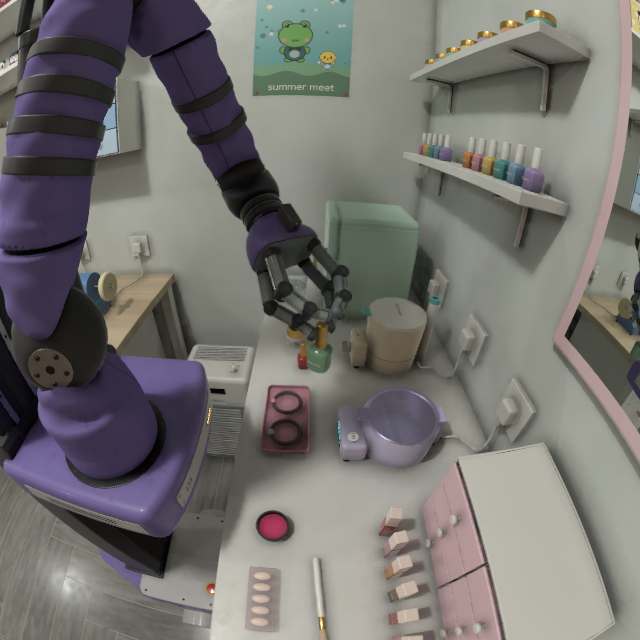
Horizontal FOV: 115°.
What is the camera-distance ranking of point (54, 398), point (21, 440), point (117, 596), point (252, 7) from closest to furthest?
1. point (54, 398)
2. point (21, 440)
3. point (252, 7)
4. point (117, 596)

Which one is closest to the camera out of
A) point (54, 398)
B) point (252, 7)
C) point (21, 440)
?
point (54, 398)

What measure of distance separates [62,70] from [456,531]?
61.2cm

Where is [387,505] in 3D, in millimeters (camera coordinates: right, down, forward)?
(112, 307, 456)

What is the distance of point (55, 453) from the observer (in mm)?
308

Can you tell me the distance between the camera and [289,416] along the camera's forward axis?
61.0 cm

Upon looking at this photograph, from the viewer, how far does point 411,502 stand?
0.459m

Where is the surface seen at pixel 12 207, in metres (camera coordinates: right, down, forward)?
(-0.242, -0.089, 0.154)

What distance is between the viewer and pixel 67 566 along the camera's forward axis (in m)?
0.716

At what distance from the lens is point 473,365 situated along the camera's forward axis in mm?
634

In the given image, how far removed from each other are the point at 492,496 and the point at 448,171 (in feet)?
1.887

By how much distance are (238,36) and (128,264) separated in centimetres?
93.8

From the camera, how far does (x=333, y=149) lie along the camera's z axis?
2.992 feet

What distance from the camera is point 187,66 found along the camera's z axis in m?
0.232

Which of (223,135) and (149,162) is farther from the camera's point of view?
(149,162)

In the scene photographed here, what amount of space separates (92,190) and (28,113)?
1.083 metres

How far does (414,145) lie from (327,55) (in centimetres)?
40.7

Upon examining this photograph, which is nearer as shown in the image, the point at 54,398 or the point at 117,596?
the point at 54,398

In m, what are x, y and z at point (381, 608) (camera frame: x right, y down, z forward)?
(0.086, 0.404, 0.308)

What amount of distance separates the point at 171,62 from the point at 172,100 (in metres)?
0.059

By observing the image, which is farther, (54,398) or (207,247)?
(207,247)

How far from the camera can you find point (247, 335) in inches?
51.54

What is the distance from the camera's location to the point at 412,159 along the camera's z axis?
2.538 ft
